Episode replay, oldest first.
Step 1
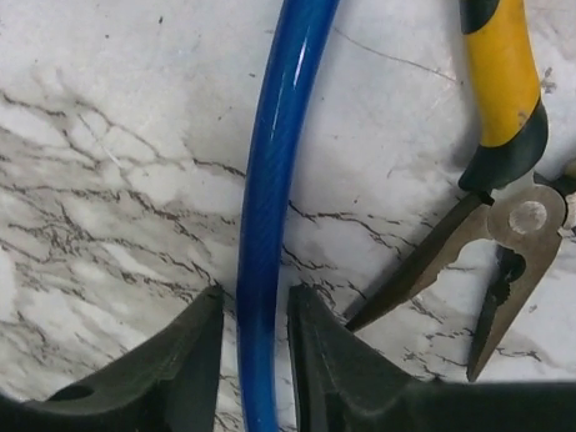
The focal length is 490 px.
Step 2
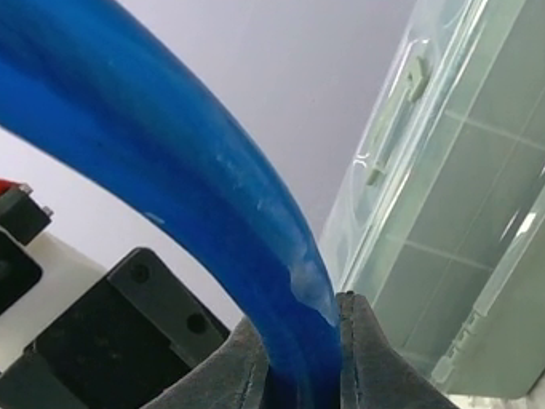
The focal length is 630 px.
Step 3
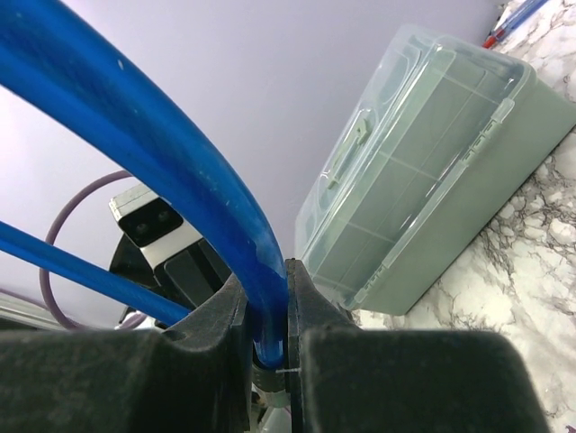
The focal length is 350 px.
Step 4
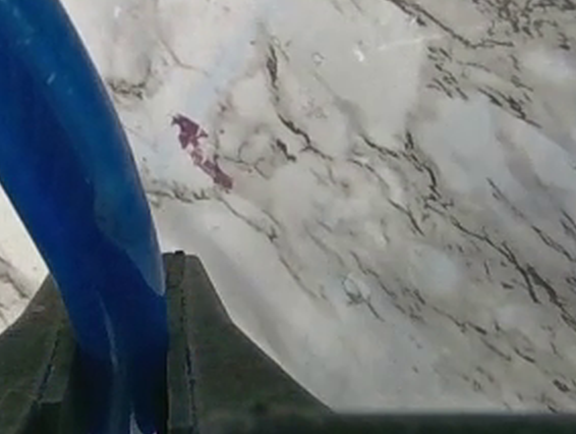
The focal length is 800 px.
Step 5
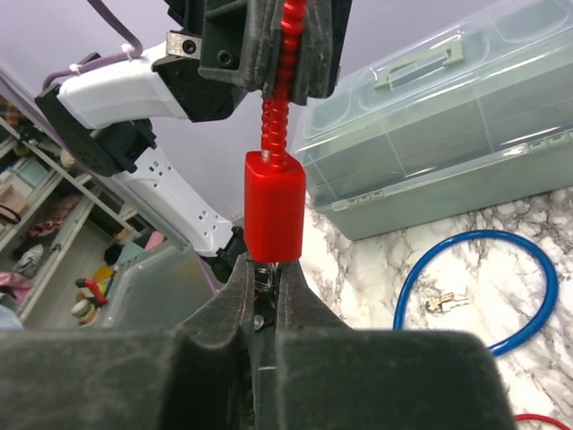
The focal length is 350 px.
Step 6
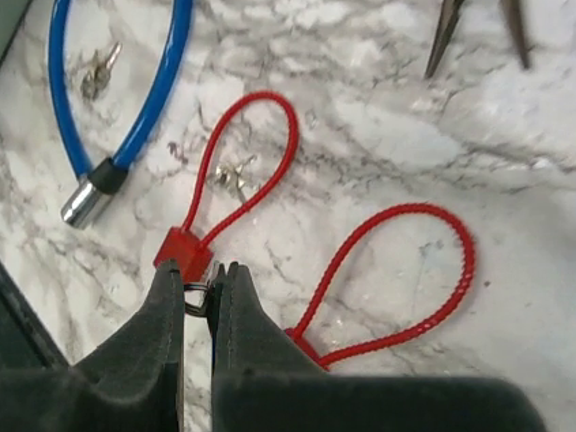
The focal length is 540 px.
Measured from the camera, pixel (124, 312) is 39.7 centimetres away.
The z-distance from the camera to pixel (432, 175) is 27.3 centimetres.
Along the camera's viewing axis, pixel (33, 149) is 48.3 centimetres out.
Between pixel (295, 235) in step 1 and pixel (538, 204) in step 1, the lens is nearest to pixel (538, 204) in step 1.
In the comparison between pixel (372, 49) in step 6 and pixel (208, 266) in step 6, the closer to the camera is pixel (372, 49) in step 6.
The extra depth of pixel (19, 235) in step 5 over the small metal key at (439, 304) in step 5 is 195.2 centimetres.
